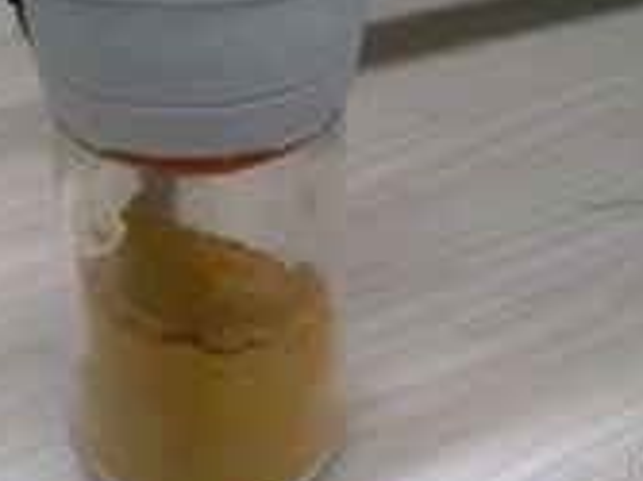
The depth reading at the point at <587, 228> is 308 mm.
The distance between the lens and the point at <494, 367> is 247 mm.
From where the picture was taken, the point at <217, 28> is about 130 mm away.
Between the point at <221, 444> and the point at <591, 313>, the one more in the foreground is the point at <221, 444>.
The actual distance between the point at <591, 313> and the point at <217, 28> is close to 179 mm.
